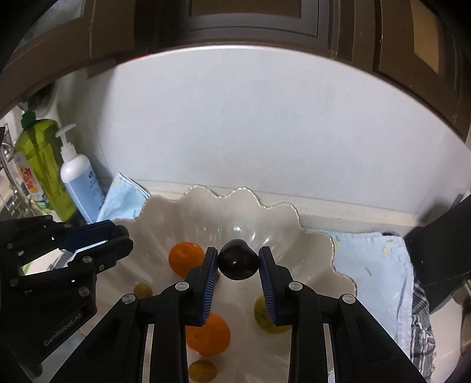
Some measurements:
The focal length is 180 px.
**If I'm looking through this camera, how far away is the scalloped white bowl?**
I'd say 19.3 cm.

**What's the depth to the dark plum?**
10.9 cm.

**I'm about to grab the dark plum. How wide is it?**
It's about 2.5 cm across.

